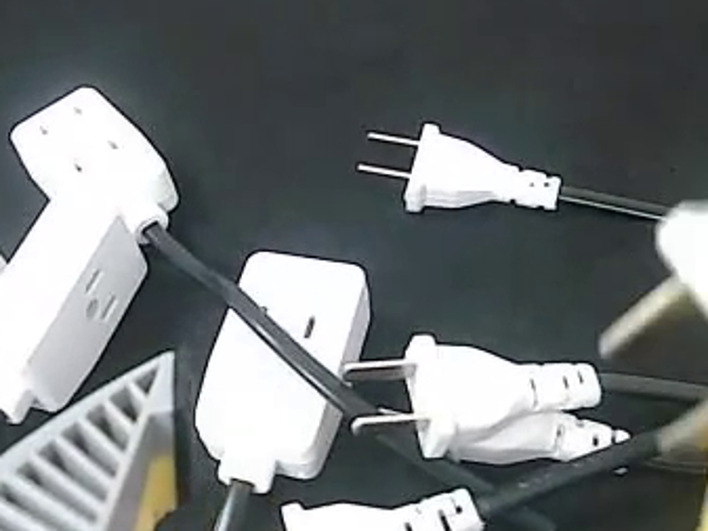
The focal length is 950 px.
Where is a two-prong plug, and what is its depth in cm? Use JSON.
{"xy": [484, 408], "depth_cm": 20.0}
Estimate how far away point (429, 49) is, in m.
0.307
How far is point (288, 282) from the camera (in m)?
0.232
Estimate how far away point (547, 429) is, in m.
0.205
